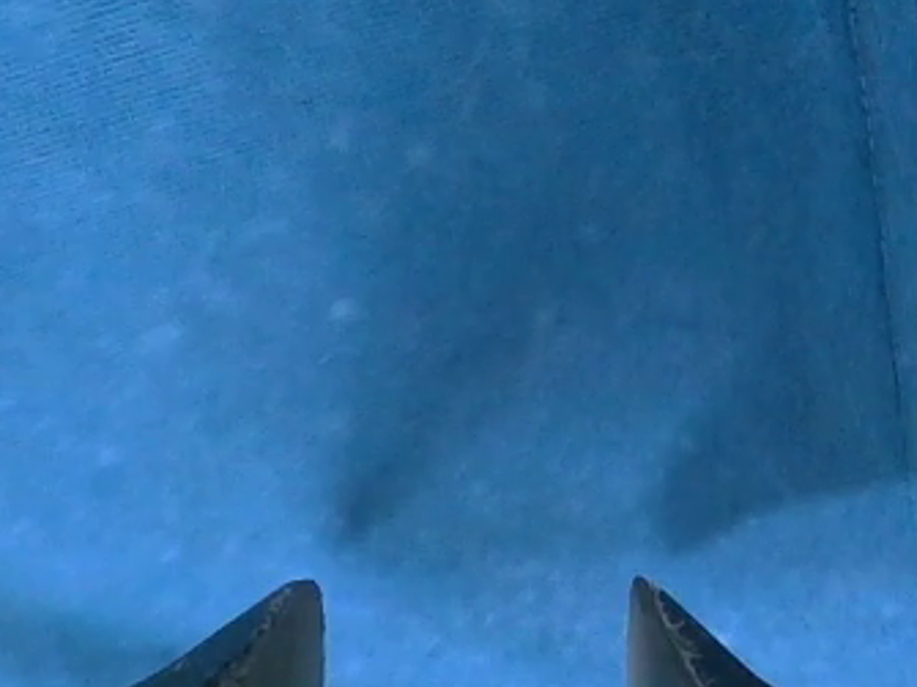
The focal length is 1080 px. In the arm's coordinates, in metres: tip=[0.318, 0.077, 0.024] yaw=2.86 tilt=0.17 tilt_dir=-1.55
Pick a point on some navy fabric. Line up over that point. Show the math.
Navy fabric: pixel (143, 223)
Where the gripper would land: (479, 540)
Offset right in the image ≈ -0.039 m
Offset up in the image ≈ 0.051 m
Image right, in the arm's axes = (cos(yaw), sin(yaw)) = (cos(2.86), sin(2.86)) = (-0.961, 0.278)
Image up, in the arm's axes = (-sin(yaw), cos(yaw)) = (-0.278, -0.961)
Move = offset right × image right + offset up × image up = -0.039 × (-0.961, 0.278) + 0.051 × (-0.278, -0.961) = (0.023, -0.060) m
Target = tip + move = (0.318, 0.077) + (0.023, -0.060) = (0.341, 0.017) m
Length of the move = √(0.023² + (-0.060)²) = 0.064 m
Lined up before the move (within 0.02 m)? 0.064 ≥ 0.02, so no
